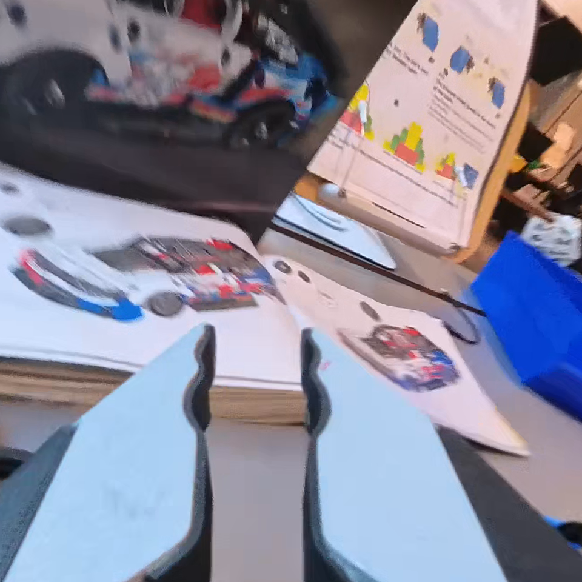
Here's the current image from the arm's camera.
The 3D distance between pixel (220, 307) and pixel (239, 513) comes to 14 cm.
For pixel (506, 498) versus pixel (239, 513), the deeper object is pixel (239, 513).
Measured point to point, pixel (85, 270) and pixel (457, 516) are 27 cm apart.
